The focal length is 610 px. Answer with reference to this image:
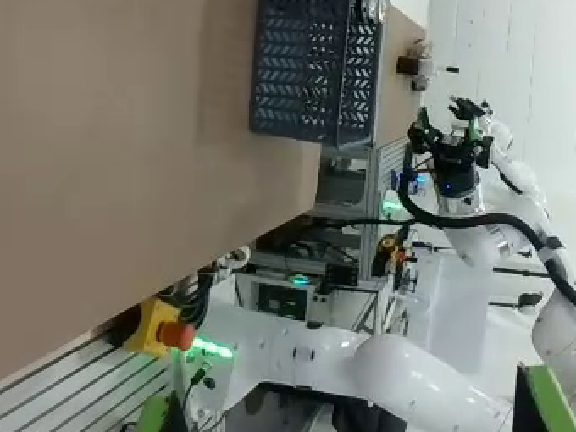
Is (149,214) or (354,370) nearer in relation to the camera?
(149,214)

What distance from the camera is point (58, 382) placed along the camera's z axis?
70.7 centimetres

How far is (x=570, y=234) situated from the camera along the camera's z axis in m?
3.890

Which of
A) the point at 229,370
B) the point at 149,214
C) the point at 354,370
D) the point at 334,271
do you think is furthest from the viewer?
the point at 334,271

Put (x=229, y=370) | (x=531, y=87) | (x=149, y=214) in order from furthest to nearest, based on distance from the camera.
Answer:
(x=531, y=87) > (x=229, y=370) > (x=149, y=214)

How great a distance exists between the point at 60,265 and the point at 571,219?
4.001 meters

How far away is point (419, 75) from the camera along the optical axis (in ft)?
9.559

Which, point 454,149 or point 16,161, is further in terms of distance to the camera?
point 454,149

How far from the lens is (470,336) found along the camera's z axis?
257.5 centimetres

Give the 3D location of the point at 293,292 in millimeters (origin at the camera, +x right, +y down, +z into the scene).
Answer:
(28, 397, 3171)

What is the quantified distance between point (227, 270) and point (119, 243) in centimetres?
52.8

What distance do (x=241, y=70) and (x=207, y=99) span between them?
0.097m

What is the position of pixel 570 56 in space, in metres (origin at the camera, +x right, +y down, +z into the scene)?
(1.905, -1.099, 3.771)

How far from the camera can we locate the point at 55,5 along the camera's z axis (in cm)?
42.8

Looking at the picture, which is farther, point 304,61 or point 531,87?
point 531,87

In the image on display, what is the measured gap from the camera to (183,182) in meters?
0.675

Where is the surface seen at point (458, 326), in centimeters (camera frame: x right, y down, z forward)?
(75.2, 49.0, 261.1)

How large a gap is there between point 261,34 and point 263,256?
2370mm

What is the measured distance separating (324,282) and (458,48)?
2.061 meters

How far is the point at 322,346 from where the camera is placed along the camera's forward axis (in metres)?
0.943

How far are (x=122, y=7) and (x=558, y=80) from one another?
392.2 cm

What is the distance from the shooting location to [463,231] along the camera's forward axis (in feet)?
3.650

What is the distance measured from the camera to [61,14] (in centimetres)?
43.7
